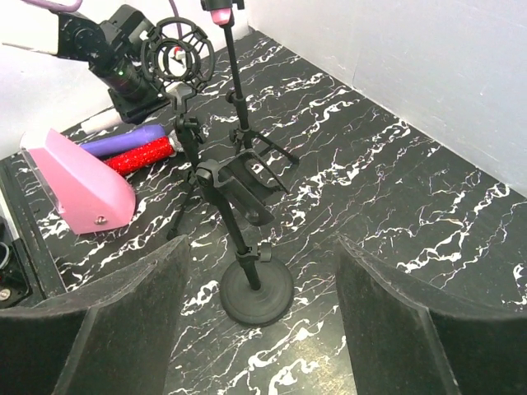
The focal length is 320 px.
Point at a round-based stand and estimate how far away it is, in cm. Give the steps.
Location: (260, 308)
Opposite edges: (220, 296), (293, 291)
Apparent size = √((293 - 220)² + (296 - 291)²) = 73 px
Actual size ≈ 11.1 cm
Distance from the camera = focal length · actual size / apparent size = 320 · 11.1 / 73 = 48.7 cm
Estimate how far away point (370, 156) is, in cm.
63.3
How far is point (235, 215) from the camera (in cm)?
58.3
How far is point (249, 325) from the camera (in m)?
0.473
